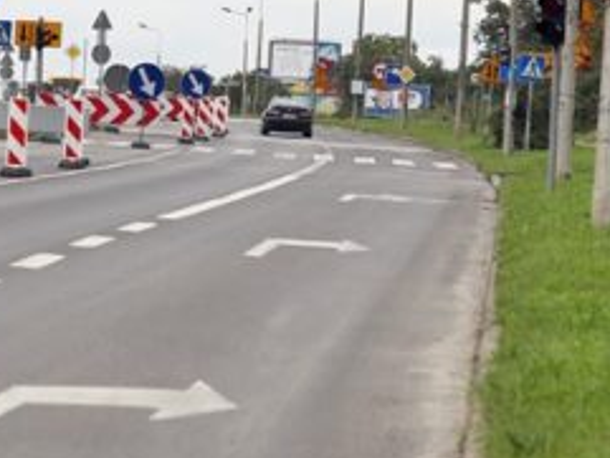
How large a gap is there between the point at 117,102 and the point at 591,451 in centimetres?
4988

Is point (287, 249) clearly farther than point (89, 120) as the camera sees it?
No

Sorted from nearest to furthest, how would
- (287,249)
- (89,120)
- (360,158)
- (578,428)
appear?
1. (578,428)
2. (287,249)
3. (360,158)
4. (89,120)

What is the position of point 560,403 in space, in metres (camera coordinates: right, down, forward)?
(1.00, 0.69, 9.13)

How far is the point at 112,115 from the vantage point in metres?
57.2

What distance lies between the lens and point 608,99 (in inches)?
796

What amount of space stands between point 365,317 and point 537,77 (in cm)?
3291

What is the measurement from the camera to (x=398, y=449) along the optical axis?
27.8 feet

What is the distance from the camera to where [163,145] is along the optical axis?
56.4 m

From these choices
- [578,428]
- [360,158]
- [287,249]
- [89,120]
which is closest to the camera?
[578,428]

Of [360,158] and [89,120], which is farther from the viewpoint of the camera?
[89,120]

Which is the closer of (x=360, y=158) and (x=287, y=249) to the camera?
(x=287, y=249)

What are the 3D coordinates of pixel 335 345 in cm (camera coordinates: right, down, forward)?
(16, 61, 1189)

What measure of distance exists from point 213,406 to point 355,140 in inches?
2594

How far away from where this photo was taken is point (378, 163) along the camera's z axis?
1871 inches

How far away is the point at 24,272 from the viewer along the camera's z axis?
15162 mm

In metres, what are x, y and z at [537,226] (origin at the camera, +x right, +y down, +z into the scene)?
(2.17, -0.03, 21.57)

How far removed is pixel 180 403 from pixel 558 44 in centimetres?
2033

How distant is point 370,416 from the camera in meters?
9.33

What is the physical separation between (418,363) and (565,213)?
41.4 feet

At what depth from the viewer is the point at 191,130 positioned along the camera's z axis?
2372 inches

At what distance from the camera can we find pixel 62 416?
873 cm

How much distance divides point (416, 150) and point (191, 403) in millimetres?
52670
